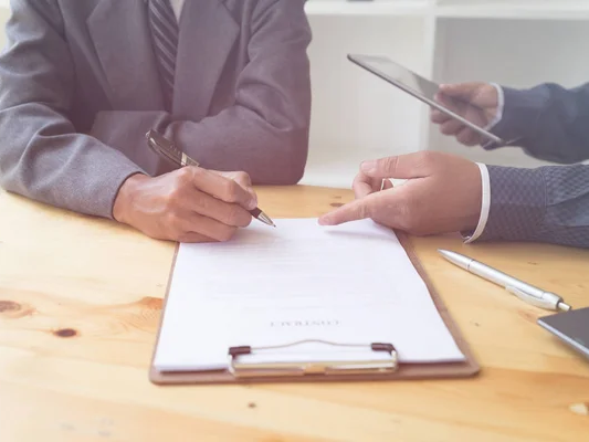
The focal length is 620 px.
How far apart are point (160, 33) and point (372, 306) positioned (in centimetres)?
65

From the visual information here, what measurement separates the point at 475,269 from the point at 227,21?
0.60 metres

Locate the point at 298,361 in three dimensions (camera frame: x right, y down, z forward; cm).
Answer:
(0, 11, 46)

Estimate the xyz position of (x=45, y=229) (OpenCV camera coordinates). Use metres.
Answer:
(-0.30, 0.01, 0.75)

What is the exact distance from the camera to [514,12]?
4.47 ft

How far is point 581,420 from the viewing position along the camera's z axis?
42cm

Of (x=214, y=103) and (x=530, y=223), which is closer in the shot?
(x=530, y=223)

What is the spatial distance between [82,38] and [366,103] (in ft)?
3.09

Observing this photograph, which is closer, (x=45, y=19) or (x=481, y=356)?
(x=481, y=356)

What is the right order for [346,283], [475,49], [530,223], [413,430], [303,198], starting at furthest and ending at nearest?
[475,49], [303,198], [530,223], [346,283], [413,430]

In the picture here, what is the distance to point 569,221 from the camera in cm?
71

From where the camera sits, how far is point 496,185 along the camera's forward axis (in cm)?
72

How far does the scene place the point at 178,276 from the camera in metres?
0.62

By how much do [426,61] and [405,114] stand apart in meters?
0.32

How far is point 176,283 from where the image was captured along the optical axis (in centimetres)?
60

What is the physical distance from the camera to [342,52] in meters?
1.72

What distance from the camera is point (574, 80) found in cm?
164

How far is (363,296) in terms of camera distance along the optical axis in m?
0.57

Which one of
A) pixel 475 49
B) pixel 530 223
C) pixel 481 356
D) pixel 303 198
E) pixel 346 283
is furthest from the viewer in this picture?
pixel 475 49

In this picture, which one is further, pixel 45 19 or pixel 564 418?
pixel 45 19

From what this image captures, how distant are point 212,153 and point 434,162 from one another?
0.35 m

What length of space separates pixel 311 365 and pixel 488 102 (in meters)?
0.80

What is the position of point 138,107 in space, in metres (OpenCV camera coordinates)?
(-0.26, -0.19, 1.04)
